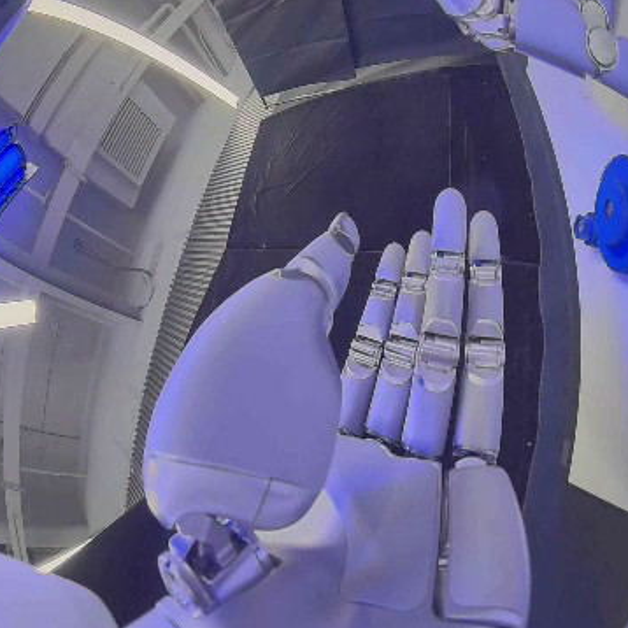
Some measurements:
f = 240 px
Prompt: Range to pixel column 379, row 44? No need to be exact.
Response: Approximately 34 in

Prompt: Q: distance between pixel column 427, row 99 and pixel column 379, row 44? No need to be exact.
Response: Approximately 16 in

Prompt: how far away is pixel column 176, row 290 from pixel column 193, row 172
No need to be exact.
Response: Approximately 33 in

